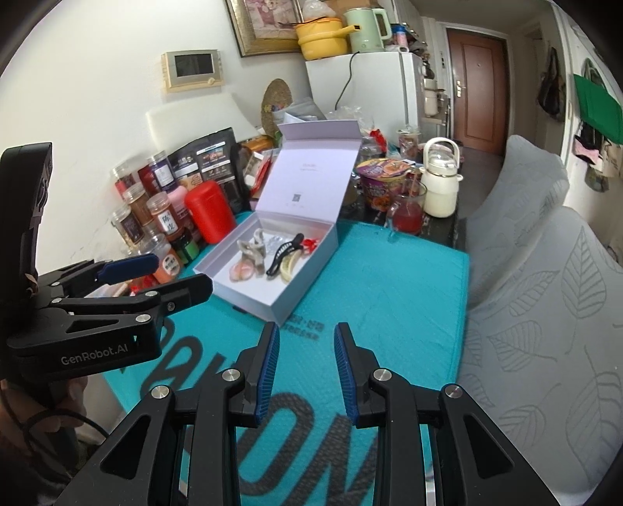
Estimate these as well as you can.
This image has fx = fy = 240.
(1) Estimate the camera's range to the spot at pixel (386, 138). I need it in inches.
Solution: 32.3 inches
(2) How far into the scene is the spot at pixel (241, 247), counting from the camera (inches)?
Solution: 20.1 inches
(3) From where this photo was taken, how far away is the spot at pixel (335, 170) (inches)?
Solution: 19.8 inches
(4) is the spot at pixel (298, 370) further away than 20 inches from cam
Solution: nope
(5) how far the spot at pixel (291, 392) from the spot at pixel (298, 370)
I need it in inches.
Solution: 1.4 inches
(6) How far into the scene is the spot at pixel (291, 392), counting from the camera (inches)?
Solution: 12.2 inches
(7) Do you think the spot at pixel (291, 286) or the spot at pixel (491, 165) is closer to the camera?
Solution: the spot at pixel (291, 286)
